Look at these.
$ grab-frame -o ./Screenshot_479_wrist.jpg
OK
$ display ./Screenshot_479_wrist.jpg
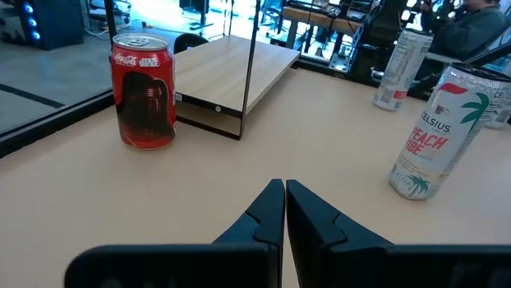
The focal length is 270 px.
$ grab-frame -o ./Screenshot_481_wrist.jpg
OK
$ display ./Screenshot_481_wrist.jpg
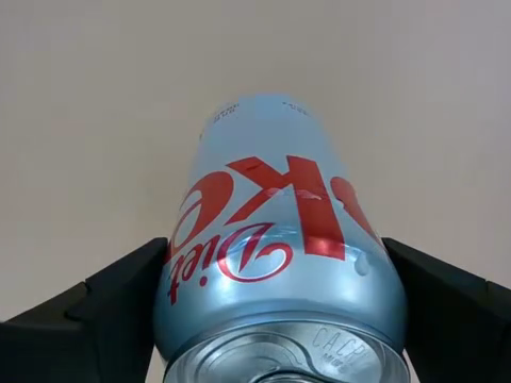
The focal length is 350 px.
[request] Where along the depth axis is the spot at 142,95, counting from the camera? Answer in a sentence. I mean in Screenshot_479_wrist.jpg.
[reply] It's roughly 27.6 cm from the lens.
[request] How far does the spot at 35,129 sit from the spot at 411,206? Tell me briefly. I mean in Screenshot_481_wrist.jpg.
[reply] Estimated: 25.5 cm.
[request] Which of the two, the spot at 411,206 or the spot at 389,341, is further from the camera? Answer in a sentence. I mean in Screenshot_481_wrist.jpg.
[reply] The spot at 411,206 lies farther out.
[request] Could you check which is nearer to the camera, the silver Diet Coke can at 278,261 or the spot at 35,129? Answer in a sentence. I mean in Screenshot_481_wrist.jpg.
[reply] The silver Diet Coke can at 278,261 is nearer the lens.
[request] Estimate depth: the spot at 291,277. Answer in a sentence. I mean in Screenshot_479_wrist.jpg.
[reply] The spot at 291,277 sits about 21.5 cm away.
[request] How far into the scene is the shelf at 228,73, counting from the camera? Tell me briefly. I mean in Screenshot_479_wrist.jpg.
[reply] 46.9 cm.
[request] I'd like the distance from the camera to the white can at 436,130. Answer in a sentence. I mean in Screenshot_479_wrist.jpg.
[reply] It's roughly 26.4 cm from the lens.
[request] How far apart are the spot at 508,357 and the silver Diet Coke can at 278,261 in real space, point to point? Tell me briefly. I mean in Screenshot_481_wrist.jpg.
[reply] About 4.3 cm apart.
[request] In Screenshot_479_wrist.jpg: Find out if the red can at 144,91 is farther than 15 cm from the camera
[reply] Yes
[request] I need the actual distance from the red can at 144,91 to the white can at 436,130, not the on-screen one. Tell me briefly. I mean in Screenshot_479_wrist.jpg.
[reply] Just about 30.1 cm.
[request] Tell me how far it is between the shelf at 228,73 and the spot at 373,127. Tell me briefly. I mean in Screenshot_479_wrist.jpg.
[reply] ~27.9 cm
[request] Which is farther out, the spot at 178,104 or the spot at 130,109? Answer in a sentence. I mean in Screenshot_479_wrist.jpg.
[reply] The spot at 178,104 is more distant.
